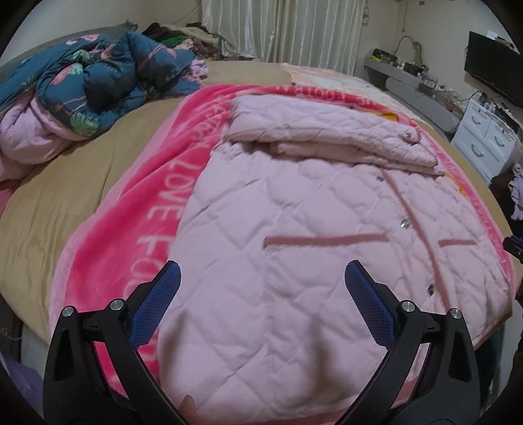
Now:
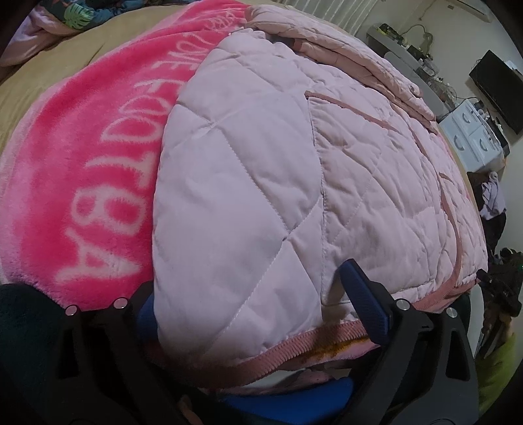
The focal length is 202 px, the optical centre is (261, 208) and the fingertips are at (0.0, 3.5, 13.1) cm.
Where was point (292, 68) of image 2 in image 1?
[260, 200]
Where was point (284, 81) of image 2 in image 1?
[244, 234]
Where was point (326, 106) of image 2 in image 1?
[281, 254]
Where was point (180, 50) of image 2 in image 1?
[169, 187]
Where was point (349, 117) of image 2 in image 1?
[304, 258]
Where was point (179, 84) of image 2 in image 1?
[168, 242]
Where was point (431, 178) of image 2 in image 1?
[416, 268]
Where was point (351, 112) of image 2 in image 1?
[309, 249]
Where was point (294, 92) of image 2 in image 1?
[252, 247]
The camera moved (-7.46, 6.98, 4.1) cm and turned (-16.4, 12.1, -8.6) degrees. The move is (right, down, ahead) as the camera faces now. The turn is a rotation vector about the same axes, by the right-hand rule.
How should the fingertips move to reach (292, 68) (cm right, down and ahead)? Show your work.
Same point in image 1: (260, 200)
Lens distortion: too large to triangulate
Depth by eye ≈ 16.8 cm
Right of the camera ≈ 3.2 cm
Down from the camera ≈ -14.3 cm
Offset = (right, down, depth) − fingertips = (3.2, -14.3, 16.8) − (0.0, 3.5, 13.1) = (3.2, -17.8, 3.7) cm
Between the fingers? no
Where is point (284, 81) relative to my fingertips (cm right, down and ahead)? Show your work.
Same point in image 1: (244, 234)
Lens distortion: too large to triangulate
Depth by eye ≈ 14.4 cm
Right of the camera ≈ 2.0 cm
Down from the camera ≈ -10.7 cm
Offset = (right, down, depth) − fingertips = (2.0, -10.7, 14.4) − (0.0, 3.5, 13.1) = (2.0, -14.2, 1.3) cm
Between the fingers? no
